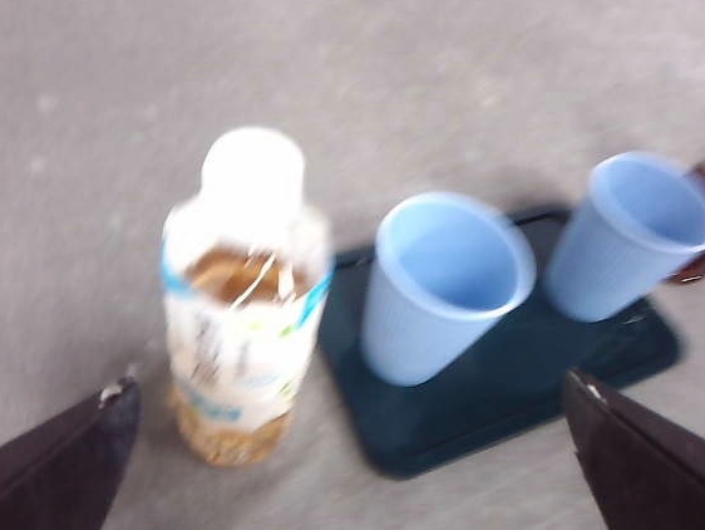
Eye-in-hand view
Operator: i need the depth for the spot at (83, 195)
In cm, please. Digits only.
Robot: 42
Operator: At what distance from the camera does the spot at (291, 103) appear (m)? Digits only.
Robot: 0.53
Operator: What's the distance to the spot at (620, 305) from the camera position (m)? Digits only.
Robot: 0.42
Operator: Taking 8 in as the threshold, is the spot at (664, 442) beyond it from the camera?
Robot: no
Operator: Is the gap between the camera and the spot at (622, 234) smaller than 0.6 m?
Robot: yes
